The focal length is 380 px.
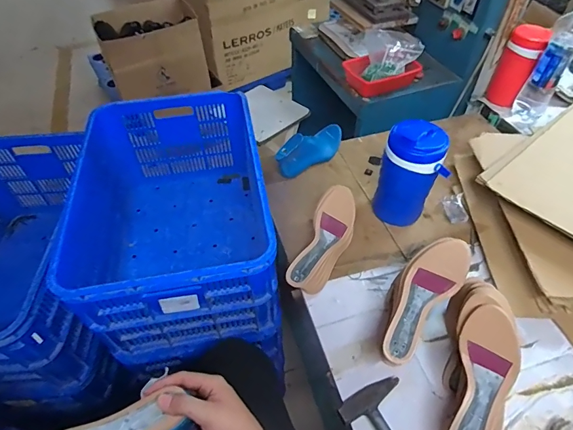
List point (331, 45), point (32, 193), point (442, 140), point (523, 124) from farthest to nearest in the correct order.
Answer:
1. point (331, 45)
2. point (32, 193)
3. point (523, 124)
4. point (442, 140)

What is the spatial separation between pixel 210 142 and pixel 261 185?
1.513 ft

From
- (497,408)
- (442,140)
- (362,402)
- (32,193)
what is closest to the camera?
(497,408)

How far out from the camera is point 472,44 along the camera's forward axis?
120.8 centimetres

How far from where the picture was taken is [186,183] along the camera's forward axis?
4.362ft

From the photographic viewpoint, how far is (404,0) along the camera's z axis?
1405mm

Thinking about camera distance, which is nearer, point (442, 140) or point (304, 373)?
point (442, 140)

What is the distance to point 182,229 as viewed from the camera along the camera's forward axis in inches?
46.79

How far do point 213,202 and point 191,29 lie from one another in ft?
3.638

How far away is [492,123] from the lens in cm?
121.6

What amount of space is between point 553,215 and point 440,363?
39.7cm

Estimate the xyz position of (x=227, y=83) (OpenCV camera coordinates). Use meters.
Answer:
(-0.405, -0.897, 2.603)

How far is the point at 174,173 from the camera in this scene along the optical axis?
1304mm

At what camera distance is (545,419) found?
648 mm

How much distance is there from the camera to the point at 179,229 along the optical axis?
1190mm

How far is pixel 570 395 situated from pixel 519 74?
2.964ft

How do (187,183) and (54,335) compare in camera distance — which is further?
(187,183)

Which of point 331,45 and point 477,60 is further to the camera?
point 331,45

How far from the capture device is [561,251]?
0.781m

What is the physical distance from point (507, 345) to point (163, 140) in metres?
1.053

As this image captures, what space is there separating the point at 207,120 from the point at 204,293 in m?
0.603

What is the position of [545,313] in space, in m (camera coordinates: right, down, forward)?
(0.509, 0.194, 0.750)

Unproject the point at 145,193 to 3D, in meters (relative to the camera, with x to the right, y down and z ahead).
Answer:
(-0.474, -0.071, 1.279)
